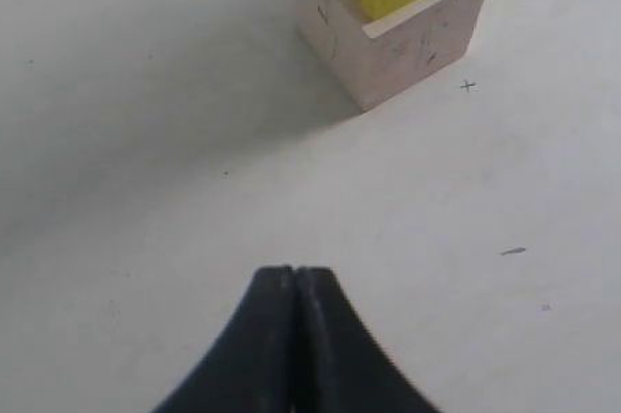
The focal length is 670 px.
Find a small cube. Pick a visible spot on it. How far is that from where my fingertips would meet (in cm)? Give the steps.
Where the fingertips would meet: pixel (302, 317), depth ≈ 12.0 cm
Small cube: pixel (380, 56), depth ≈ 35.9 cm
Forward = object depth − fingertip depth = 35.9 − 12.0 = 23.9 cm
Right of the fingertips ≈ 4.5 cm
Down from the fingertips ≈ -7.6 cm
Straight-line distance = √(forward² + right² + down²) = √(23.9² + 4.5² + (-7.6)²) = 25.5 cm
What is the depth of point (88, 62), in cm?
43.7
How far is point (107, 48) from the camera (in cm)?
44.1
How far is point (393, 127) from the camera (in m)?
0.403
